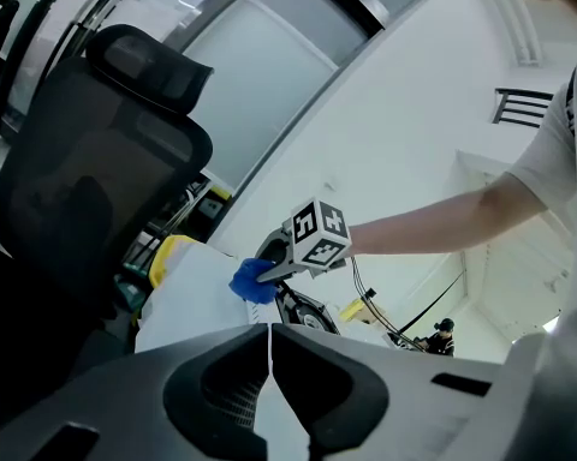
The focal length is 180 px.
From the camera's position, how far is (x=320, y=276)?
142.8 cm

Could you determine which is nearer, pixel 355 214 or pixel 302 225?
pixel 302 225

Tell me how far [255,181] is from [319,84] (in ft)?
2.90

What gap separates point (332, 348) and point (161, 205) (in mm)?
414

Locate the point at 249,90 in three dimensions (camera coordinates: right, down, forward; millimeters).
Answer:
(-242, -957, 1047)

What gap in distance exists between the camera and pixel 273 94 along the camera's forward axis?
109.6 cm

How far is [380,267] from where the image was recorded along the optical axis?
5.304 ft

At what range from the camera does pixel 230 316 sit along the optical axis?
33.6 cm

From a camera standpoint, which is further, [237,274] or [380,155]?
[380,155]

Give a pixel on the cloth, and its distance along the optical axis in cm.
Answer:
(248, 282), 34.4 cm

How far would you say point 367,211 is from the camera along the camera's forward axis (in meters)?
1.30

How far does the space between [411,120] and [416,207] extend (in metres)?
0.71

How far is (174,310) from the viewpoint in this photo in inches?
10.14

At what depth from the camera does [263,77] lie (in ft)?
3.38

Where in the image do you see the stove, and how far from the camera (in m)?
(299,310), 0.385 m

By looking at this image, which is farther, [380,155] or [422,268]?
[422,268]

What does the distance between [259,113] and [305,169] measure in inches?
21.62

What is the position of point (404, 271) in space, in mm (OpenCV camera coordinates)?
(1260, 434, 1793)

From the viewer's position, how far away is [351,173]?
1.14 metres
